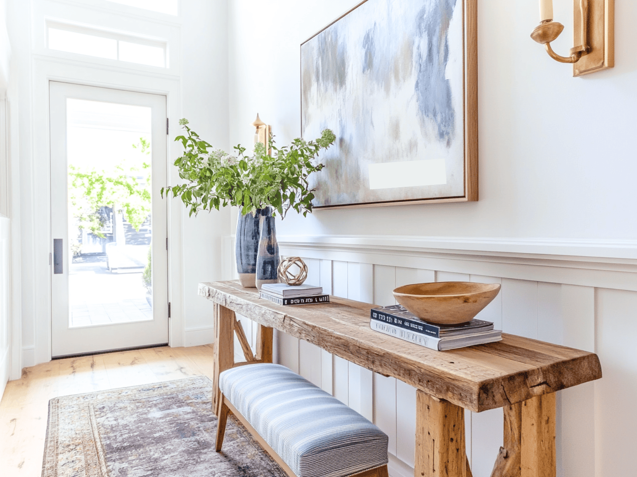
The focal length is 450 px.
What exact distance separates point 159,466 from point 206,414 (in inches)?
20.9

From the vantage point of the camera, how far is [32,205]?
3.11 m

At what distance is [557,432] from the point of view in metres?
1.14

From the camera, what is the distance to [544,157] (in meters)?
1.18

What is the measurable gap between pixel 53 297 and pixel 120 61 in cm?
182

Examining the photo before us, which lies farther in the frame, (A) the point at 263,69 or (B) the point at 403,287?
(A) the point at 263,69

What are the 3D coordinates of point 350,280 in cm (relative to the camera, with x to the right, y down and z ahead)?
(14, 18, 195)

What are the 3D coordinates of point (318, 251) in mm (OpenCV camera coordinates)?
(1, 65, 2197)

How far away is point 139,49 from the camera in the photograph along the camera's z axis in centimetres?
348

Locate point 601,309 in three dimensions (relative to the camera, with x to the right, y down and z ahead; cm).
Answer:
(66, 16, 105)

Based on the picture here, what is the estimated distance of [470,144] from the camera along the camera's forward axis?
1357 mm

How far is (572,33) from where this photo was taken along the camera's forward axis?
1105 mm

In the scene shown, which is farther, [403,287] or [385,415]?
[385,415]

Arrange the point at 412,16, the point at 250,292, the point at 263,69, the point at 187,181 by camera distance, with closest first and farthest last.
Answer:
the point at 412,16 → the point at 250,292 → the point at 263,69 → the point at 187,181

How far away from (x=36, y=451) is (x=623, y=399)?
2202 millimetres

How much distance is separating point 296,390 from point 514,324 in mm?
737

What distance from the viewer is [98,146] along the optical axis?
133 inches

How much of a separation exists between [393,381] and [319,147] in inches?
41.2

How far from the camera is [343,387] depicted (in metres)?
1.99

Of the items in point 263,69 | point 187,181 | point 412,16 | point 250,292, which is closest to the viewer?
point 412,16

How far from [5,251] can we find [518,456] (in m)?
2.93

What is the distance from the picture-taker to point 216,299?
2170 mm

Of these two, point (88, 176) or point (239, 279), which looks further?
point (88, 176)
